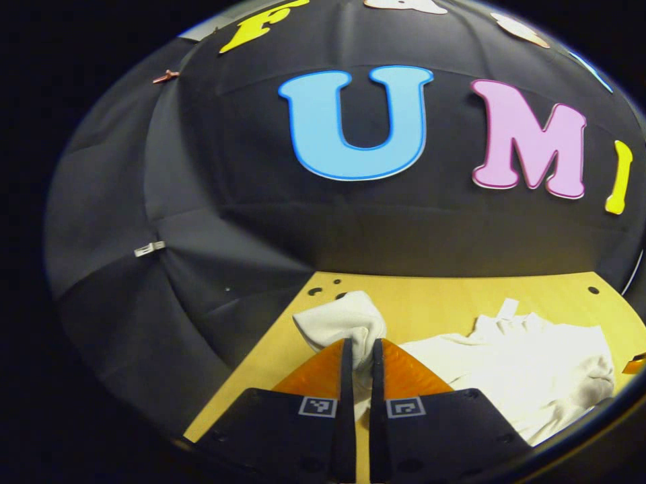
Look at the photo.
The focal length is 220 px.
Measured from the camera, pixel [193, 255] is 58.1cm away.
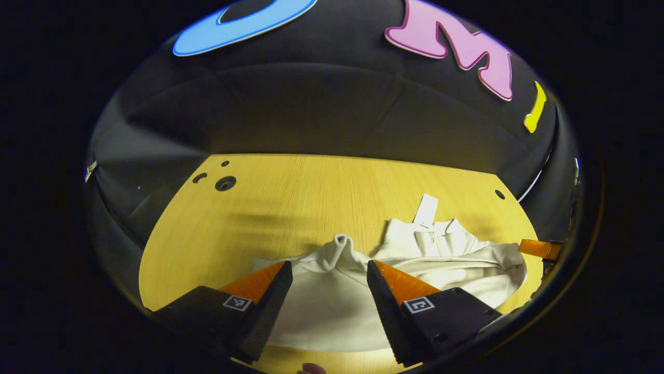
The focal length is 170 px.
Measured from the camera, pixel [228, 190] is 30.6cm away.
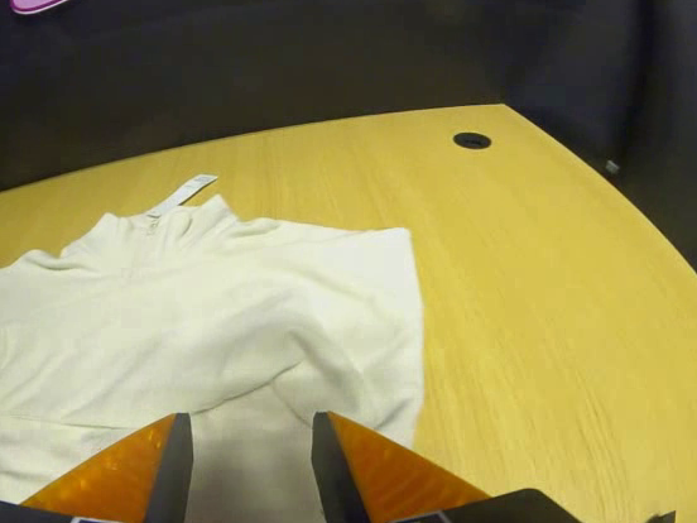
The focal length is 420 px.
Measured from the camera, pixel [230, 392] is 24.6cm away.
